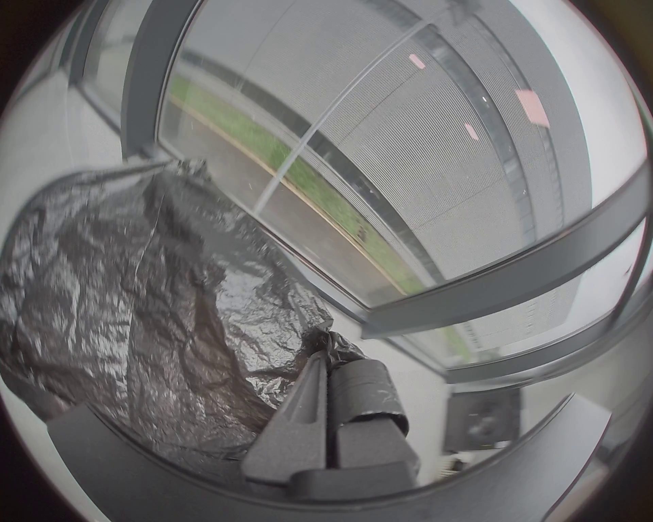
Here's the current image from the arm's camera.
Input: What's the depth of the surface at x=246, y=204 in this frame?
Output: 677 mm.
